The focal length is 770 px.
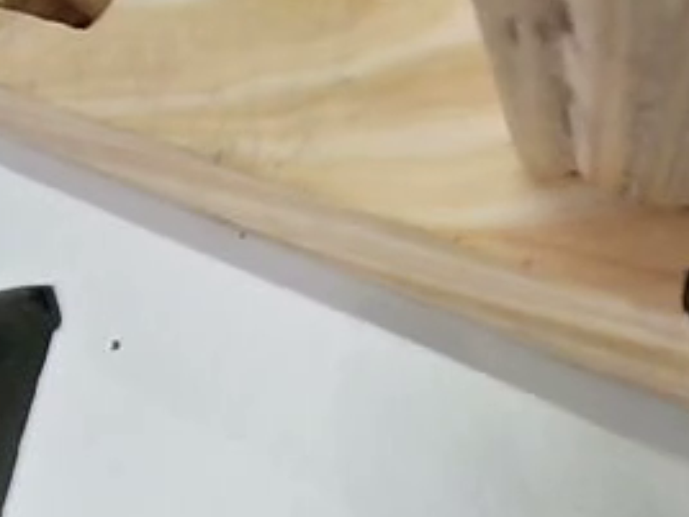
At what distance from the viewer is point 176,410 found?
0.559 ft

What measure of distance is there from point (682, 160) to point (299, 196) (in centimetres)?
7.1

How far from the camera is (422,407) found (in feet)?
0.510

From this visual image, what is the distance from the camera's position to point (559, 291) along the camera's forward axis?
0.432ft

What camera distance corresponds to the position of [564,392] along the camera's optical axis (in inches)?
5.88

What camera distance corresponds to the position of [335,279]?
175 millimetres

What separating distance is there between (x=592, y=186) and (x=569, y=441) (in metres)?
0.047

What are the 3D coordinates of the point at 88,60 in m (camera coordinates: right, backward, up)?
(-0.063, -0.190, 0.049)

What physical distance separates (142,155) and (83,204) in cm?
3.8

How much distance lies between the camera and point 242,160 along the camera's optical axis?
15.9 centimetres

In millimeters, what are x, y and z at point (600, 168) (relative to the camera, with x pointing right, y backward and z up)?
(40, -125, 14)

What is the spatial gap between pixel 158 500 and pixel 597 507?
0.087 meters

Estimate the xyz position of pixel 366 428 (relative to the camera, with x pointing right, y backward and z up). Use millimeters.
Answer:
(4, -157, -34)

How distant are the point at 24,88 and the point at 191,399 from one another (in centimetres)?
9.0

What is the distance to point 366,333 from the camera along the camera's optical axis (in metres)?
0.167

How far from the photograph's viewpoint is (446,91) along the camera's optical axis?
153mm

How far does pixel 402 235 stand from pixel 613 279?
0.039 metres

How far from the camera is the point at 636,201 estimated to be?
129mm
